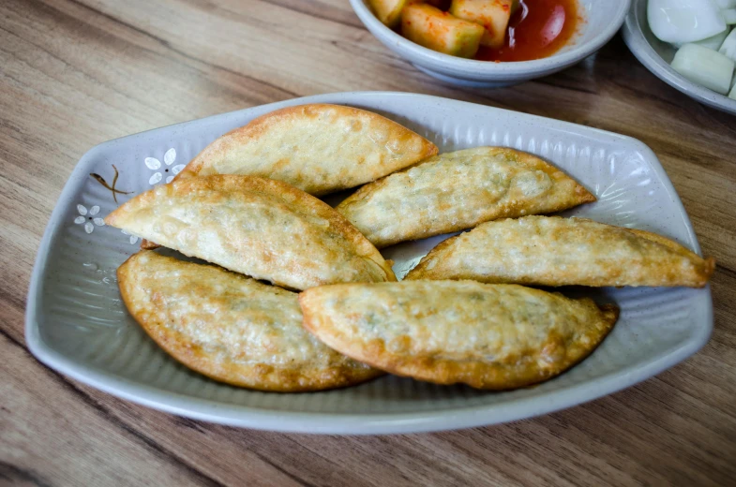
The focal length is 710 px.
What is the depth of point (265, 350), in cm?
25.3
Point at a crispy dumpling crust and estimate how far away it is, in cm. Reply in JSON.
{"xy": [457, 329], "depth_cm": 24.4}
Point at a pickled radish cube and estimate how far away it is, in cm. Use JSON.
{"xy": [441, 31], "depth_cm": 34.3}
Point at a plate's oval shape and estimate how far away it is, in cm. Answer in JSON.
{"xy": [386, 401], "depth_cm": 24.6}
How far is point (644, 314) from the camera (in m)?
0.271
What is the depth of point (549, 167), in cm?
30.7
